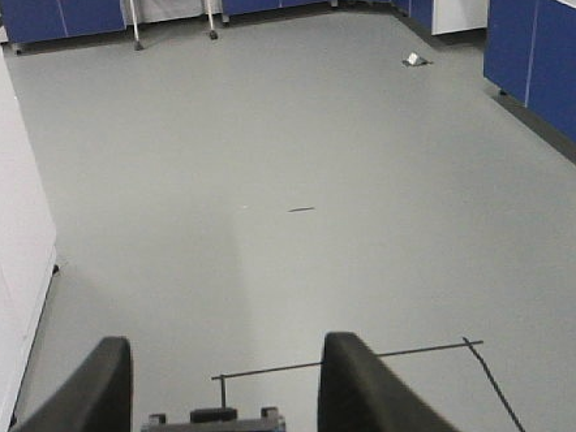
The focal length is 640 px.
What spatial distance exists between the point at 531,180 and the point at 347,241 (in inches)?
27.28

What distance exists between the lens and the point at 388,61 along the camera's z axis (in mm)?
3433

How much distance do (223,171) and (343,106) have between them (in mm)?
757

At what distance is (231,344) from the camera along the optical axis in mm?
1627

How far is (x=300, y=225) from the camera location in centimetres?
210.2

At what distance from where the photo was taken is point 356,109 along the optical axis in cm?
291.6

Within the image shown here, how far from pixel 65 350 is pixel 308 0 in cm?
336.1

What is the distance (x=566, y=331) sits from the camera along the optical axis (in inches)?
63.27

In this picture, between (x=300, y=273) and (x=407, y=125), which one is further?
(x=407, y=125)

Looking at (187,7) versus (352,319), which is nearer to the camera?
(352,319)

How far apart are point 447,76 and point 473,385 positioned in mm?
2009

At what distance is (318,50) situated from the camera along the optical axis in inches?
147.29

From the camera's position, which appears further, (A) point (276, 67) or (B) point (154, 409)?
(A) point (276, 67)

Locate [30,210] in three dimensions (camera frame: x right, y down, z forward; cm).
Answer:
(-72.5, -1.7, 176.3)

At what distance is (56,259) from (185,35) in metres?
2.677

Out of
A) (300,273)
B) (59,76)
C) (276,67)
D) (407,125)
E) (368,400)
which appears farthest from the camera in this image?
(59,76)

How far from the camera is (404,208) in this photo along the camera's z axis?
2.149 m

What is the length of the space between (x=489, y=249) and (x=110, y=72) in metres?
2.651

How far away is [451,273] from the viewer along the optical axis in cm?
182.8

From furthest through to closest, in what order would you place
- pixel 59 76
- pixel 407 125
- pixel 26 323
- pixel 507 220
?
pixel 59 76, pixel 407 125, pixel 507 220, pixel 26 323

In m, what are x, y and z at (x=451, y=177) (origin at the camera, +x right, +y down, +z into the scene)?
(0.564, -0.134, 2.304)

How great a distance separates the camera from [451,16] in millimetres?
3471

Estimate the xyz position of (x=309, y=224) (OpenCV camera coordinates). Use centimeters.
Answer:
(6.9, 2.8, 210.8)
